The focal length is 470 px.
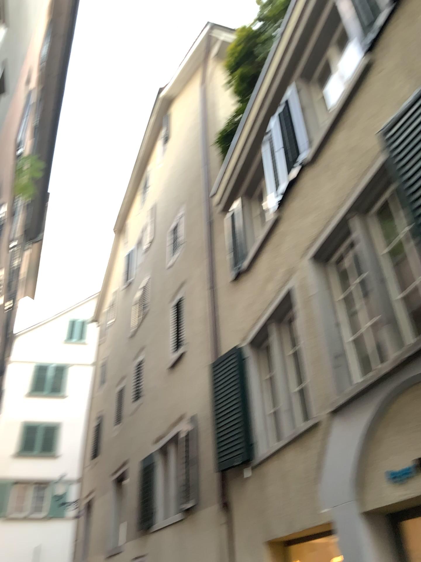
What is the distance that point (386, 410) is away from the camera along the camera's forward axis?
3.62 meters

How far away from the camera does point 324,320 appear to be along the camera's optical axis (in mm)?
4699

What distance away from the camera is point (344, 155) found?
4.70 metres

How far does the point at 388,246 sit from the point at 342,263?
0.69m

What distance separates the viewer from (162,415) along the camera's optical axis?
417 centimetres

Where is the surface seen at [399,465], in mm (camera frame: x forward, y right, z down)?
(3369, 1345, 1330)

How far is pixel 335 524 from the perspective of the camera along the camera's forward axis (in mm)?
4098

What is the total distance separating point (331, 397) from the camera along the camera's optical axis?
445 cm

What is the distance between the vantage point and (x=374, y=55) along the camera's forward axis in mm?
4426

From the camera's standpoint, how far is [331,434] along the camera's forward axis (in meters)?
4.25

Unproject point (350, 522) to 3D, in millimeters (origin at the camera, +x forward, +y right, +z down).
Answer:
(3867, 1147, 1995)

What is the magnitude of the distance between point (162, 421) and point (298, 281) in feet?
6.67

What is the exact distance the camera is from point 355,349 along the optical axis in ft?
14.3

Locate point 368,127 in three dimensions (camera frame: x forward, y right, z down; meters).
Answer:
(4.30, 1.43, -1.39)
